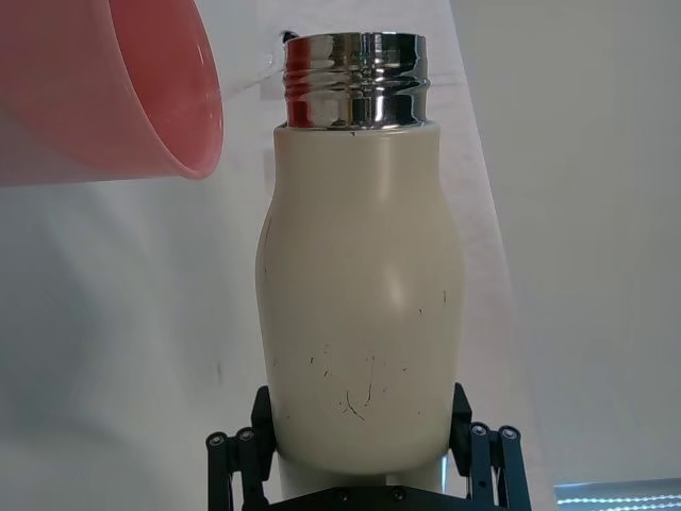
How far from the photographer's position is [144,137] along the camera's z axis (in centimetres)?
10.0

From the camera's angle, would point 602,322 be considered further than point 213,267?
Yes

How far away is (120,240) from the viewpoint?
222mm

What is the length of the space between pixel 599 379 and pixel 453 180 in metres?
0.381

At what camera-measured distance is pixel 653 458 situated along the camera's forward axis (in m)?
0.636

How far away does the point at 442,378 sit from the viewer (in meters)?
0.137

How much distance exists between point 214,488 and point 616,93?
0.762 meters

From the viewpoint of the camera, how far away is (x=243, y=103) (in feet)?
1.651

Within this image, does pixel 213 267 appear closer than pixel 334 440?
No

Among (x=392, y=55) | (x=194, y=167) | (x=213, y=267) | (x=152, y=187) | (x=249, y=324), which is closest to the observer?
(x=392, y=55)

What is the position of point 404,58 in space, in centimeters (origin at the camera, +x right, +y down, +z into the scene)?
(1.5, -5.1, 10.5)

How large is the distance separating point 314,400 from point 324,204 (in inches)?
2.49

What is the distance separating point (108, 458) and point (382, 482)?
0.131m

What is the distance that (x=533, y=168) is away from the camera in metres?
0.640

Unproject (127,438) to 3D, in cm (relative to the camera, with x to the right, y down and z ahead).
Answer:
(-10.7, 8.7, 20.5)

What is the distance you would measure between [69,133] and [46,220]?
0.090m

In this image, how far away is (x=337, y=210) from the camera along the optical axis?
11.0 centimetres

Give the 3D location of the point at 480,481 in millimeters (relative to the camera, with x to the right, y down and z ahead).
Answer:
(44, 71, 134)

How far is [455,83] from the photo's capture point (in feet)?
2.057

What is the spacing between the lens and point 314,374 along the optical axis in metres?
0.128

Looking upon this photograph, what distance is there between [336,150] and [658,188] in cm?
71.6

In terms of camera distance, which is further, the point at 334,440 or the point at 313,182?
the point at 334,440

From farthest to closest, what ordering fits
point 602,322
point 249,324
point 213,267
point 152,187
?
point 602,322 → point 249,324 → point 213,267 → point 152,187
